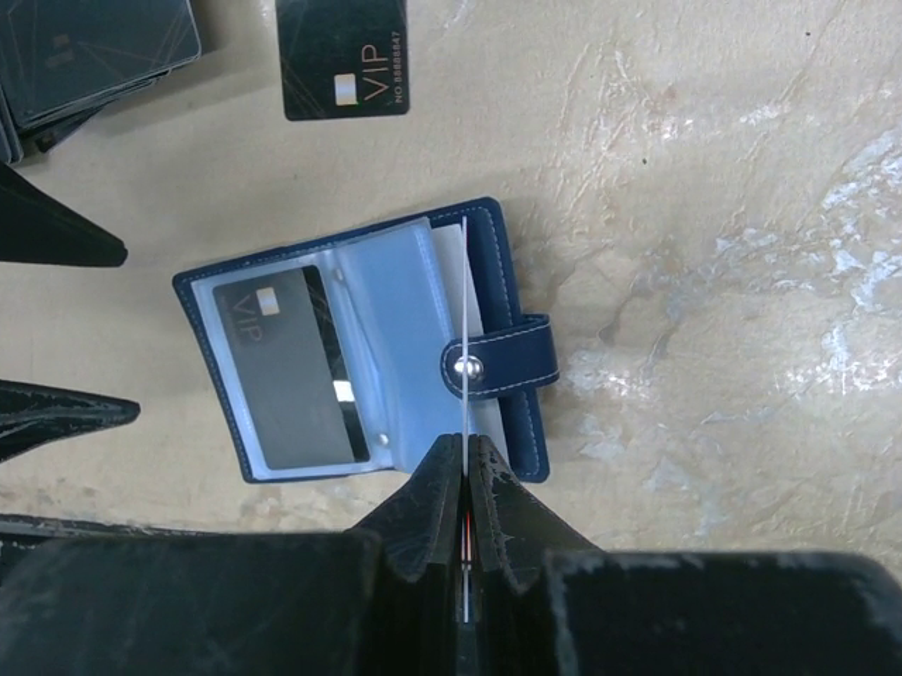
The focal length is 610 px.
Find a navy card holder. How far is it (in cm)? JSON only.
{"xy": [324, 316], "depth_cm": 24.7}
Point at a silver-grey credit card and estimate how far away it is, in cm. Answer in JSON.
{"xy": [275, 310], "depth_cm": 25.3}
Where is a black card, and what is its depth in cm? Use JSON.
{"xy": [341, 35], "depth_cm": 22.9}
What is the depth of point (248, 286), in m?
0.254
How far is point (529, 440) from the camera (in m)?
0.219
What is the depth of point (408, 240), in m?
0.208
